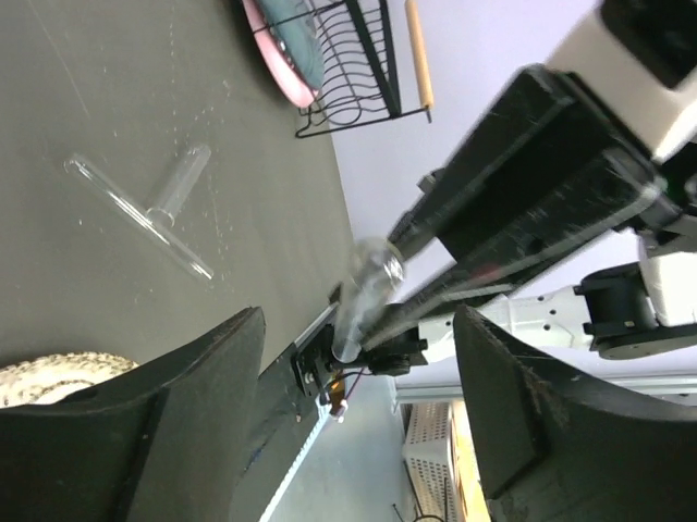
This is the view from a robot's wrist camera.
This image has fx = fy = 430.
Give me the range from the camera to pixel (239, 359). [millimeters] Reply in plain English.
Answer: About 116 mm from the camera.
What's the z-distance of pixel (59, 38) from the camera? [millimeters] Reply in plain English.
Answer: About 281 mm.
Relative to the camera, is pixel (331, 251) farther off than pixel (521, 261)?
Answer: Yes
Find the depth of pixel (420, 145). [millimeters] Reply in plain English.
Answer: Pixel (420, 145) sits about 799 mm away.
